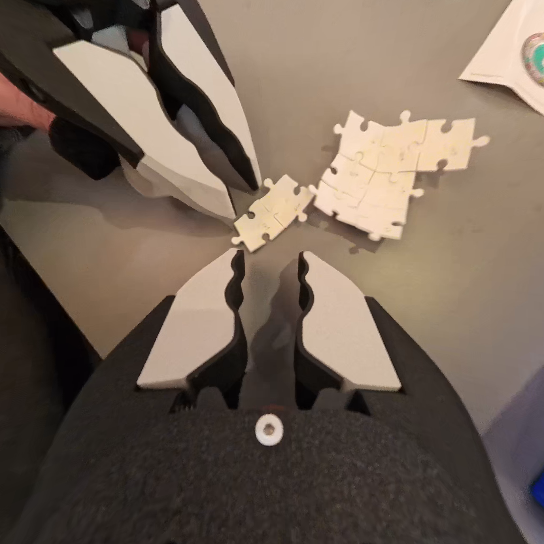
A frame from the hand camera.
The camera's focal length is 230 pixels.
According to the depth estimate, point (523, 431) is 4.8 inches from the camera.
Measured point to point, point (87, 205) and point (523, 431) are 12.4 inches apart.
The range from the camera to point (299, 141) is 6.6 inches.
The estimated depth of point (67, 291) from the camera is 6.6 inches.
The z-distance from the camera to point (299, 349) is 2.8 inches.
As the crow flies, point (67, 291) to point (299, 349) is 7.2 inches.
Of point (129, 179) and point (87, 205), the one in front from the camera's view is point (129, 179).
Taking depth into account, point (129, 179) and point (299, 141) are 4.7 inches apart.
